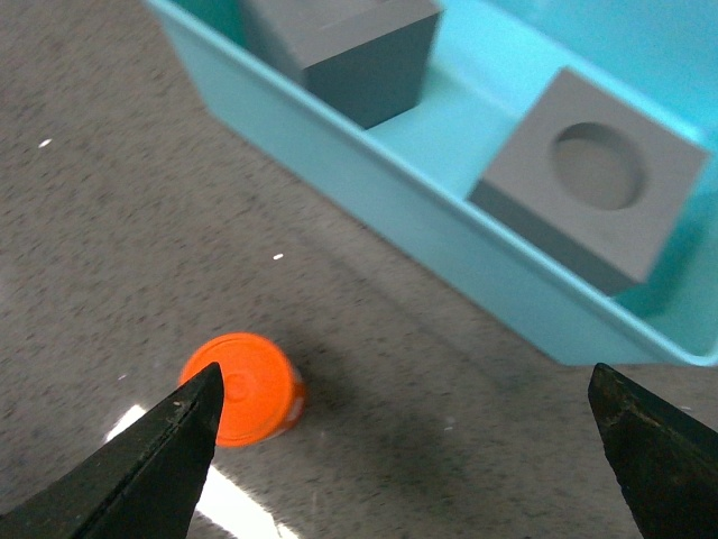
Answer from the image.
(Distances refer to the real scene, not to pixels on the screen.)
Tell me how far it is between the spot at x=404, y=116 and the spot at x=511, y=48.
11 centimetres or so.

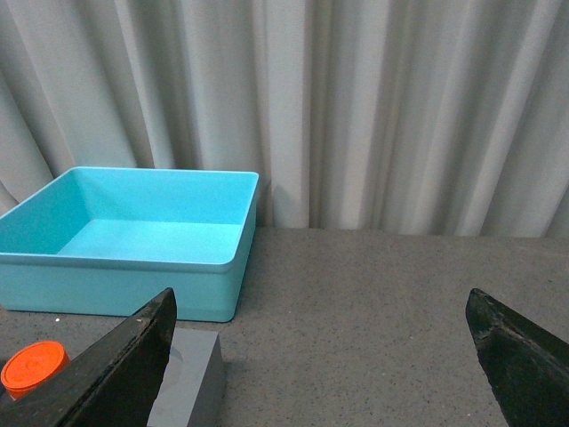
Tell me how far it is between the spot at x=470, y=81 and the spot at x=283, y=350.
45 centimetres or so.

